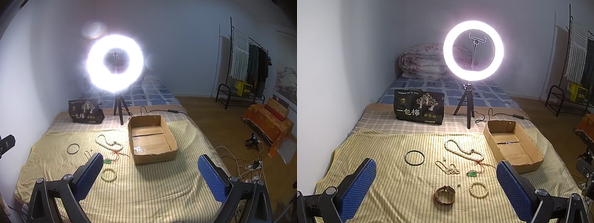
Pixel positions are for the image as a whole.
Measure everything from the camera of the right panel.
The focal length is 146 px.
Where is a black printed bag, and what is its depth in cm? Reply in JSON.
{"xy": [419, 109], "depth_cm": 66.4}
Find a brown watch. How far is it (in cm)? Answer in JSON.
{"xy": [444, 195], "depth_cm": 37.6}
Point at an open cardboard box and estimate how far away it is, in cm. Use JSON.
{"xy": [513, 146], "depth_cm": 54.8}
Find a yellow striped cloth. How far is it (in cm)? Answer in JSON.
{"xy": [392, 194], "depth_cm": 36.5}
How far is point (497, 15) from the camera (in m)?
1.402
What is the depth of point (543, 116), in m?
1.503
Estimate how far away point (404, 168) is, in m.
0.453
